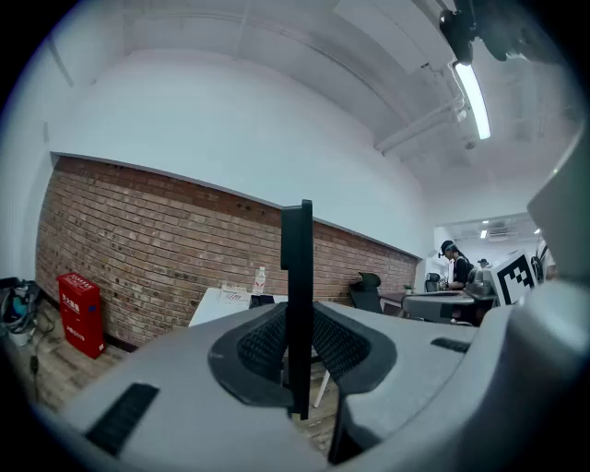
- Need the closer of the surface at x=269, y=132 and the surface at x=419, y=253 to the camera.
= surface at x=269, y=132
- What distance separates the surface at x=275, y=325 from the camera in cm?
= 8
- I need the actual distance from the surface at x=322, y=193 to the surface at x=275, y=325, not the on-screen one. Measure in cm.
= 119
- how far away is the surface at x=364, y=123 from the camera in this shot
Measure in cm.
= 169
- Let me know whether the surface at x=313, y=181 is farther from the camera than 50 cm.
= yes
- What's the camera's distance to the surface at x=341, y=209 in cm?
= 125
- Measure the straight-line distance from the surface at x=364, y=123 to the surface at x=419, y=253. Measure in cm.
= 242
